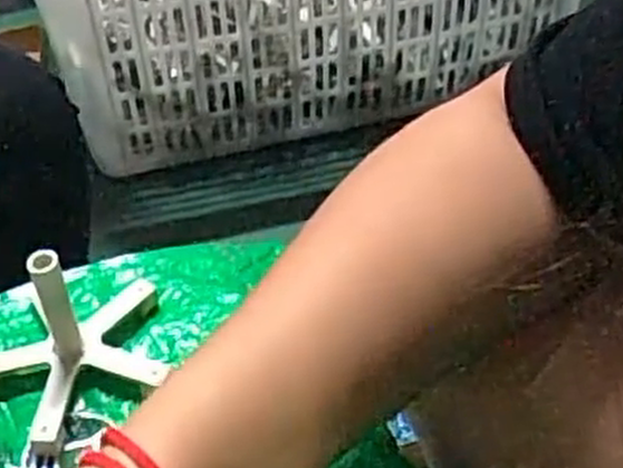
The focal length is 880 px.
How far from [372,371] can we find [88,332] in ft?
0.60

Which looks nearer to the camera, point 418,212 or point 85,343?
point 418,212

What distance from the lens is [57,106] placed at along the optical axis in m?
1.09

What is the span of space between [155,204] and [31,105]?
8.02 inches

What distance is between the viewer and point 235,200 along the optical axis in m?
1.14

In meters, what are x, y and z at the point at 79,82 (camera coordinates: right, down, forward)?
(-0.291, -0.190, 1.068)

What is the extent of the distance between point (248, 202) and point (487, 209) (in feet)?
2.55

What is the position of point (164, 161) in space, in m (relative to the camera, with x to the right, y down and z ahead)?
(-0.199, -0.098, 1.168)

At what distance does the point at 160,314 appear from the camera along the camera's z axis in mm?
490

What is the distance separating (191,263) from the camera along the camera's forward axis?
0.53 metres

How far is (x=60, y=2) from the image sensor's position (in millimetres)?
989

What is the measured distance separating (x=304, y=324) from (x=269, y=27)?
0.77 m

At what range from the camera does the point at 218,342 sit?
0.34m

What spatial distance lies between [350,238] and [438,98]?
2.874 ft

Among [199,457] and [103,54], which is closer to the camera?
[199,457]

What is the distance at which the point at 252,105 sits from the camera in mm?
1142

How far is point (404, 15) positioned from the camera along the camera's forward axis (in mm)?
1083

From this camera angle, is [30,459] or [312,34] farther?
[312,34]

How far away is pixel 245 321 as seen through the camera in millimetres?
343

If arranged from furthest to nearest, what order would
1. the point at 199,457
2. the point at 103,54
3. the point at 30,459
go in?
the point at 103,54, the point at 30,459, the point at 199,457

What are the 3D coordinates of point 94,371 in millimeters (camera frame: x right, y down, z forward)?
(-113, 71, 456)

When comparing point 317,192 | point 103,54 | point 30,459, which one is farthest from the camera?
point 317,192

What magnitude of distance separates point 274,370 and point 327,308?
0.03m
